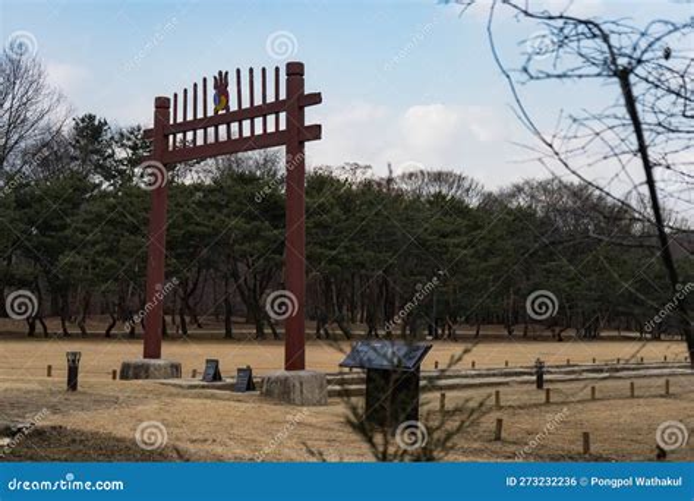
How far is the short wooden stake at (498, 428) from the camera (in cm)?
1141.4
